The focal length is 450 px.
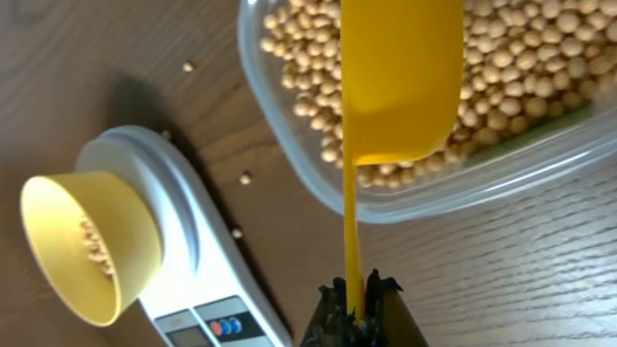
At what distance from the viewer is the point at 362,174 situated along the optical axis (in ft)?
0.609

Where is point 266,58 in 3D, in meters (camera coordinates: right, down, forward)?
(-0.017, -0.049, 0.189)

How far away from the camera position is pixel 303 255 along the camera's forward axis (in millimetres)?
315

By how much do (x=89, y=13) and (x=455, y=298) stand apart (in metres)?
0.353

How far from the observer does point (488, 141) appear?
0.517 ft

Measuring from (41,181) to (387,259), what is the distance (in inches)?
9.66

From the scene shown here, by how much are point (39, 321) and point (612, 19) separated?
80.4 cm

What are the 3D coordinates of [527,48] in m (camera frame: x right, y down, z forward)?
(0.078, -0.044, 0.150)

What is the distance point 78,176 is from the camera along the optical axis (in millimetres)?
327

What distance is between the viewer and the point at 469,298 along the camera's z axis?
24.7cm

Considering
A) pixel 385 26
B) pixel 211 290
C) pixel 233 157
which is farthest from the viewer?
pixel 211 290

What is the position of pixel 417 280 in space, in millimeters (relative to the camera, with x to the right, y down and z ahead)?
(66, 64, 265)

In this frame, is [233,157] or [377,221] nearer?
[377,221]

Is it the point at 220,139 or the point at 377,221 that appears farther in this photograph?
the point at 220,139

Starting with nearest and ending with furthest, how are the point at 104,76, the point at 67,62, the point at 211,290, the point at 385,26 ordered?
the point at 385,26 → the point at 211,290 → the point at 104,76 → the point at 67,62

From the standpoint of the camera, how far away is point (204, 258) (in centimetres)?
34.7

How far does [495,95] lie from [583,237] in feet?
0.314

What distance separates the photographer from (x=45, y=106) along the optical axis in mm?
469

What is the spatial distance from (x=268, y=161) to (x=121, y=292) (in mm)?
131

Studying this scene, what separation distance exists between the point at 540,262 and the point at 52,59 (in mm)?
442

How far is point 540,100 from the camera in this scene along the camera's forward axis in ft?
0.478

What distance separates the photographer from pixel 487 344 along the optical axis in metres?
0.250
